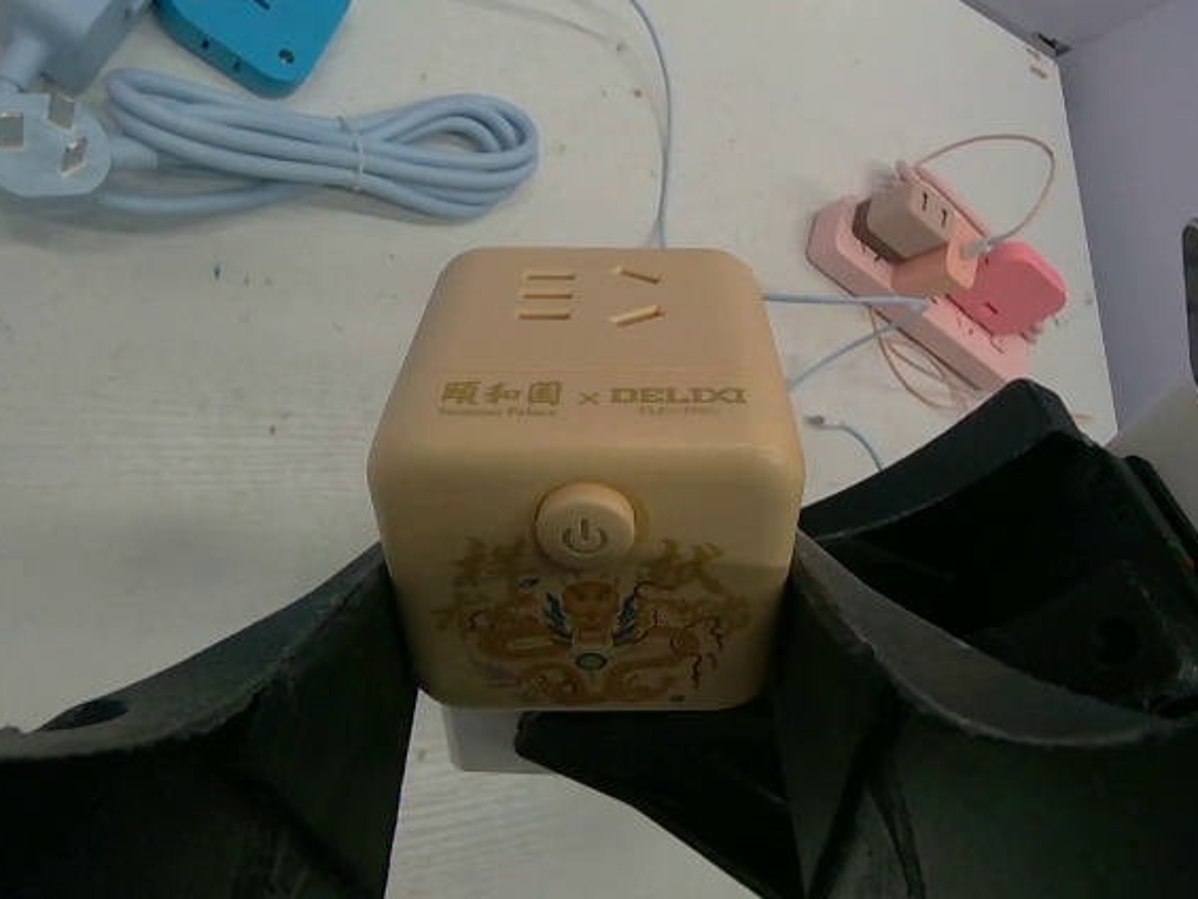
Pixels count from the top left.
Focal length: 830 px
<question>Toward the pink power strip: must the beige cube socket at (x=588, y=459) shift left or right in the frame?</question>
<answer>right</answer>
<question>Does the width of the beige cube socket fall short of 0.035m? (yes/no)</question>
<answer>No.</answer>
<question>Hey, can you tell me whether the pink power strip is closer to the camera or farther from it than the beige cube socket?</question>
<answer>farther</answer>
